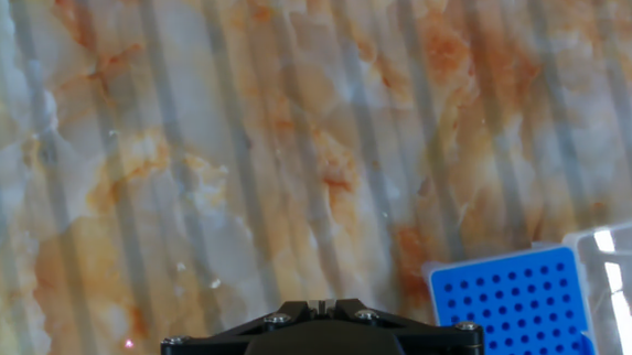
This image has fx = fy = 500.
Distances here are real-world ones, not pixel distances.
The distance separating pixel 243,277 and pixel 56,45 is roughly 19 centimetres.
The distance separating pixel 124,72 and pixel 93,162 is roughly 6 centimetres.
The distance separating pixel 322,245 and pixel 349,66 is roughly 11 centimetres.
